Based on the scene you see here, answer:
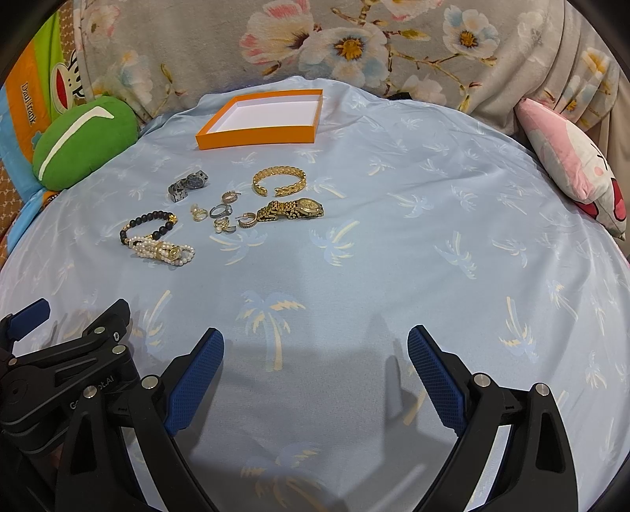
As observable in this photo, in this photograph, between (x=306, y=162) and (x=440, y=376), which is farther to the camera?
(x=306, y=162)

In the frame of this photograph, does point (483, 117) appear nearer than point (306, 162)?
No

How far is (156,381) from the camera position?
0.064 meters

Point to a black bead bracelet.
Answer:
(147, 226)

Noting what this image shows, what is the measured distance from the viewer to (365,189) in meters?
0.251

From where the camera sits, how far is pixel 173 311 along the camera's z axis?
0.483 feet

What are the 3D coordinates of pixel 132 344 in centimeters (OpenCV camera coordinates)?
(-12.8, 5.5, 12.7)

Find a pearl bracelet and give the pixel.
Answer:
(165, 249)

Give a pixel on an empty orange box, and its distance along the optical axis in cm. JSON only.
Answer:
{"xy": [256, 138], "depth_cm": 34.5}

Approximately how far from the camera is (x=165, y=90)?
447mm

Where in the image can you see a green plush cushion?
(82, 142)

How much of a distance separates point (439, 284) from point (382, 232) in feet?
0.217

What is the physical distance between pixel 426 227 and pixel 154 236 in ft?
0.839

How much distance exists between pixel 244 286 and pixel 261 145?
283mm

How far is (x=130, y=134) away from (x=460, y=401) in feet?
2.584

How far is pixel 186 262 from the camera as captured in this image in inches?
7.00

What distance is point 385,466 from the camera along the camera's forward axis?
0.087m

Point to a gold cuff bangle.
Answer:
[280,181]

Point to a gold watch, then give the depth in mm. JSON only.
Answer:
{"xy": [291, 209], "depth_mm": 208}

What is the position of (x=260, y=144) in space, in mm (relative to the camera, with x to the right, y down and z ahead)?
(-89, -193, 351)

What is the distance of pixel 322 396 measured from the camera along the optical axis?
115 millimetres

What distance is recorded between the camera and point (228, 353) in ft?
0.426

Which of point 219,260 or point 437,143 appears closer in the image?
point 219,260
